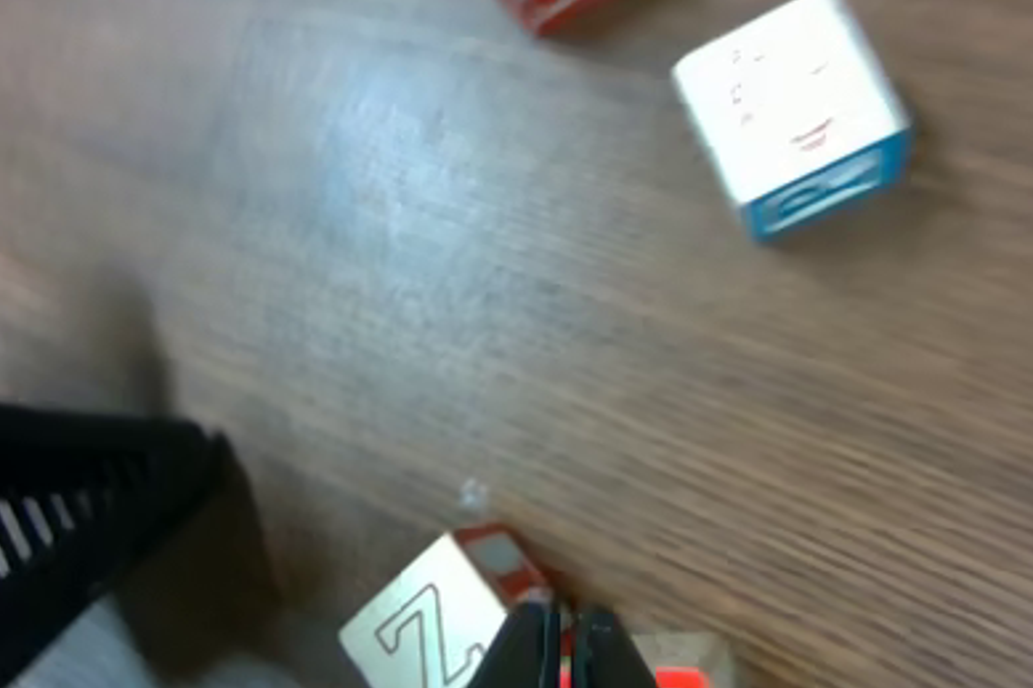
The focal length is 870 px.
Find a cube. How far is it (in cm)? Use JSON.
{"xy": [797, 115], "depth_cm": 14.6}
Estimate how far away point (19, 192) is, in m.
0.238
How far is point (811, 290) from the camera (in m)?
0.171
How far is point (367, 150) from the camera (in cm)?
20.6
